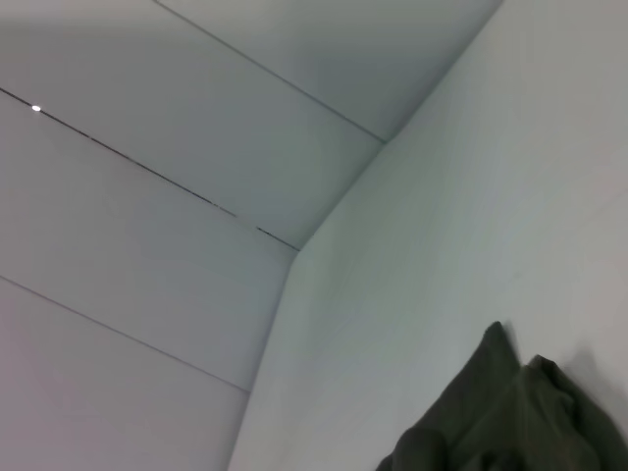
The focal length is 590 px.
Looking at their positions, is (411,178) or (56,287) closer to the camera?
(411,178)

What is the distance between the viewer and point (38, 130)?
4.116ft

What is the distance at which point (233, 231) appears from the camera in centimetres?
135.6

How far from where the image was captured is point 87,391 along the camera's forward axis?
1014 millimetres

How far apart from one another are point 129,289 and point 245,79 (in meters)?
0.460

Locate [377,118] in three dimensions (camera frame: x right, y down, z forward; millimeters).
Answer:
(107, -224, 1113)

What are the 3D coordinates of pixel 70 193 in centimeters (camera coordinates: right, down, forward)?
(-50.4, -8.9, 120.9)

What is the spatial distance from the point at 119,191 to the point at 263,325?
0.416 m

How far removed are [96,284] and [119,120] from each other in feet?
1.120

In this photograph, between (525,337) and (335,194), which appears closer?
(525,337)

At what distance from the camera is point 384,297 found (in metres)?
0.742

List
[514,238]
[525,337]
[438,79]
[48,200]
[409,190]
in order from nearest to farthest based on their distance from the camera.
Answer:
[525,337], [514,238], [409,190], [438,79], [48,200]

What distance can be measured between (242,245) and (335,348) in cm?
58.2

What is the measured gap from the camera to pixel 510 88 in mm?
718

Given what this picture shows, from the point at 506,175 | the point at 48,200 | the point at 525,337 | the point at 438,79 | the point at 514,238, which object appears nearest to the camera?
the point at 525,337

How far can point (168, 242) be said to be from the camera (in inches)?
49.44

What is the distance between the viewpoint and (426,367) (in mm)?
553

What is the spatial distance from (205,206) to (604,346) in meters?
1.092

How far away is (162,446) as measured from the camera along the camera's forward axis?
1.016m

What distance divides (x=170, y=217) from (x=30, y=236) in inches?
10.93

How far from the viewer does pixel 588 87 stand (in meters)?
0.546

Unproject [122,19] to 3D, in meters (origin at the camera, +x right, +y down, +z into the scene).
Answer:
(-0.350, -0.388, 1.064)

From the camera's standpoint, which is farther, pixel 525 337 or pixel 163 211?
pixel 163 211
